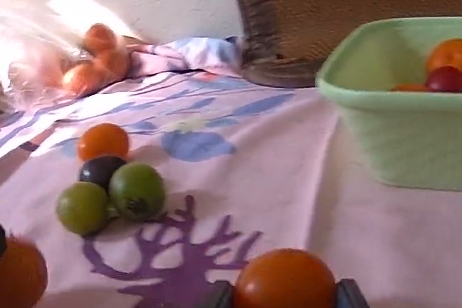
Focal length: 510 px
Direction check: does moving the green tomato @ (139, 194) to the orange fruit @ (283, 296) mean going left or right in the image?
right
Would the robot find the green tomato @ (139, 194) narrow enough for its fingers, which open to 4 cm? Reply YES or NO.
YES.
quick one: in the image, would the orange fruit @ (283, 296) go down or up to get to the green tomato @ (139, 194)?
up
